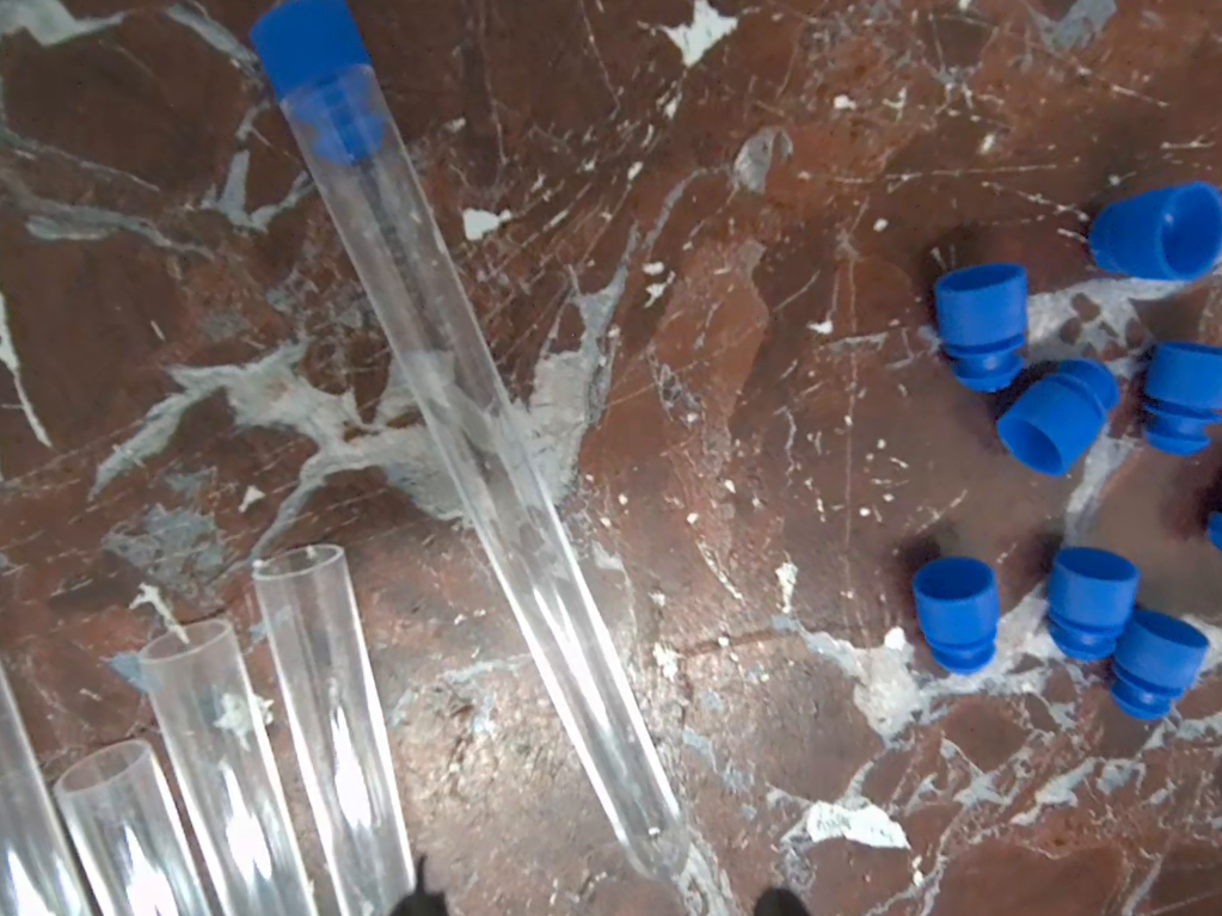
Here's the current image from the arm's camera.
- Measure the width of the blue stopper from the image. Reply in plain English.
- Edge to edge, the blue stopper spans 1.4cm.
